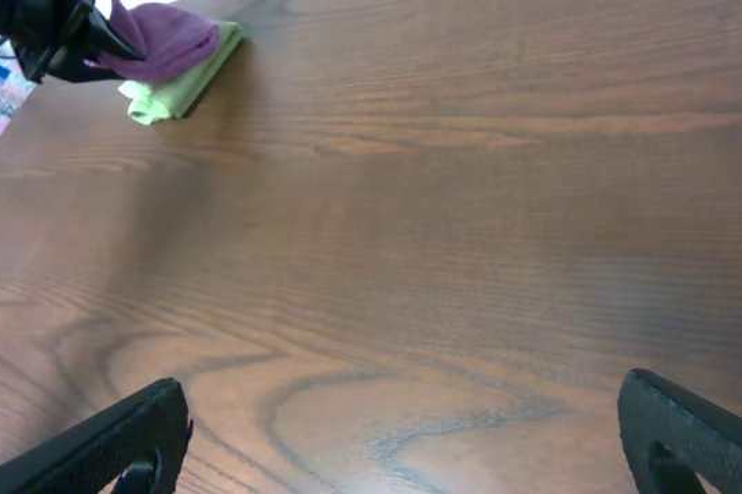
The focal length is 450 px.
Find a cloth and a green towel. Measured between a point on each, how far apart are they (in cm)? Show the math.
Cloth: at (175, 36), depth ≈ 51.5 cm
Green towel: at (164, 100), depth ≈ 52.4 cm
Offset across the image ≈ 7.5 cm
Depth offset = 52.4 − 51.5 = 0.9 cm
Total distance = √(offset across the image² + depth offset²) = √(7.5² + 0.9²) = 7.6 cm
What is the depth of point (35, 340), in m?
0.47
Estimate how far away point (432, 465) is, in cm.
25.3
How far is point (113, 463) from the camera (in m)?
0.08
